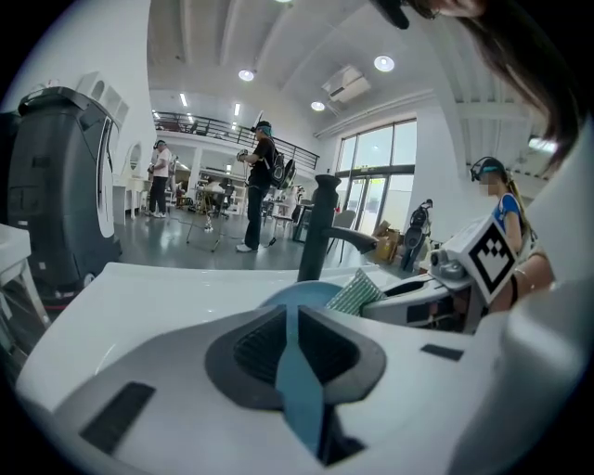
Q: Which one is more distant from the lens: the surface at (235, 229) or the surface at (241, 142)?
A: the surface at (241, 142)
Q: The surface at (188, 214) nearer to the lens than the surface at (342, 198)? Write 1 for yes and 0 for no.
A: 1
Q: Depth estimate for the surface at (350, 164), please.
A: ~485 cm
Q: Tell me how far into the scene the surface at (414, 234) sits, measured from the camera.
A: ~206 cm
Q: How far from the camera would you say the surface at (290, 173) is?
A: ~151 cm
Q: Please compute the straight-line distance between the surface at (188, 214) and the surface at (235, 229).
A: ~167 cm
